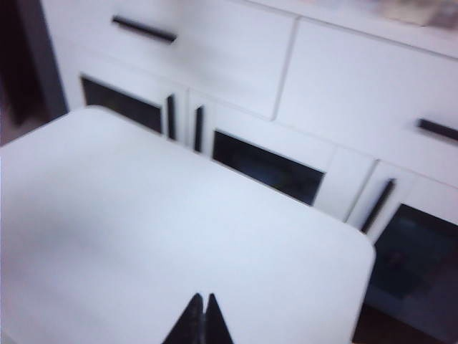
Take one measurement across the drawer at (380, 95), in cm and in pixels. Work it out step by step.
True size ≈ 18.3 cm
Endpoints: (365, 152), (395, 44)
Size in pixels = √((395 − 365)² + (152 − 44)²) = 112 px
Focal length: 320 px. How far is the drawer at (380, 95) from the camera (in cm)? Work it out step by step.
Distance from the camera = focal length × true size / size in pixels = 320 × 18.3 / 112 = 52.3 cm
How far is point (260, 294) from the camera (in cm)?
48.6
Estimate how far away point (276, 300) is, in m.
0.482
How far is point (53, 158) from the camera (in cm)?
65.6
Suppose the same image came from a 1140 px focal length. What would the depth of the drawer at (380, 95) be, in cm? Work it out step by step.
Distance from the camera = focal length × true size / size in pixels = 1140 × 18.3 / 112 = 186.3 cm
